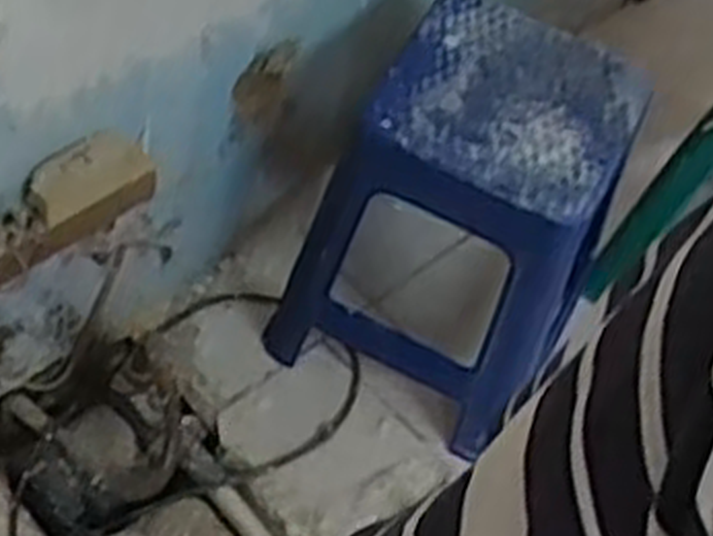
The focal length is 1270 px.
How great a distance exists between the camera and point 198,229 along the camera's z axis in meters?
1.659

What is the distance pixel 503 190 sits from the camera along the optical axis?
1.371 metres

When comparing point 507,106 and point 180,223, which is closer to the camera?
point 507,106

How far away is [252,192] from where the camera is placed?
1.631 metres

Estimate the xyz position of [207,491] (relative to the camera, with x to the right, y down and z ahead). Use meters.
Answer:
(-0.189, 0.283, 1.592)

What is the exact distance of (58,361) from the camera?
5.283 feet

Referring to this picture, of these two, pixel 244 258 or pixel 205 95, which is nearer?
pixel 205 95

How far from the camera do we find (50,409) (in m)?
1.591

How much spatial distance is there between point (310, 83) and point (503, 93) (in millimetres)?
239

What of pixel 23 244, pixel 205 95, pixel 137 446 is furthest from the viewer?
pixel 137 446

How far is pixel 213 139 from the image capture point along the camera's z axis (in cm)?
153.2

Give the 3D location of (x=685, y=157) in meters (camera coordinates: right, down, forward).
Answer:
(0.407, -0.137, 1.655)

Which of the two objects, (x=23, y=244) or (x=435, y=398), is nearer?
(x=23, y=244)

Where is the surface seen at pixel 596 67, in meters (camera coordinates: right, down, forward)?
(0.269, -0.227, 1.491)

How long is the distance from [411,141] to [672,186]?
0.453 metres

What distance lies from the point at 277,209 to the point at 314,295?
125 millimetres

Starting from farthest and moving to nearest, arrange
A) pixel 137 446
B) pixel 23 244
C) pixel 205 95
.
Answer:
pixel 137 446 > pixel 205 95 > pixel 23 244

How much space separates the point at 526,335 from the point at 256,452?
0.387 m

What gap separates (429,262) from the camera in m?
1.740

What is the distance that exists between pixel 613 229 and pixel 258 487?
64.0 centimetres

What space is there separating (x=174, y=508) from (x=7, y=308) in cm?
32.6

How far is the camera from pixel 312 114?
5.147 feet

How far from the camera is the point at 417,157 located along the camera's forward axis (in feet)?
4.465
